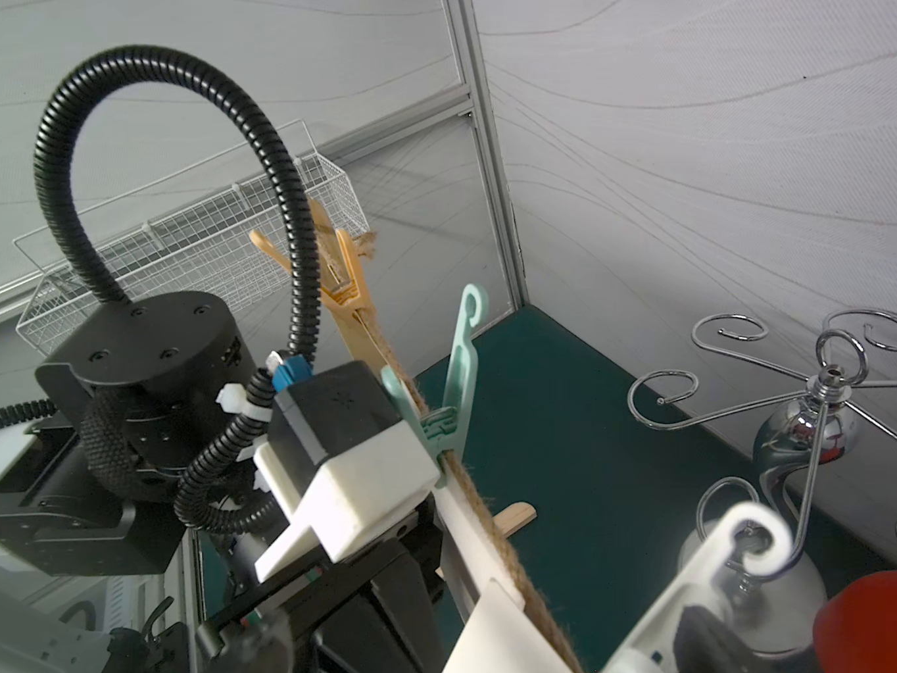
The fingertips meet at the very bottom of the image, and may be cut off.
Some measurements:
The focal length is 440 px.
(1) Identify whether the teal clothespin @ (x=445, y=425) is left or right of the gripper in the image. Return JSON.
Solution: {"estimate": "left"}
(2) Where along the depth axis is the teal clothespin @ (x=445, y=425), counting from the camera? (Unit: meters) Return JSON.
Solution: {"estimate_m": 0.148}
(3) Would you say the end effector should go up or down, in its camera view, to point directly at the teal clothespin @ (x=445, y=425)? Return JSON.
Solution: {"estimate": "up"}
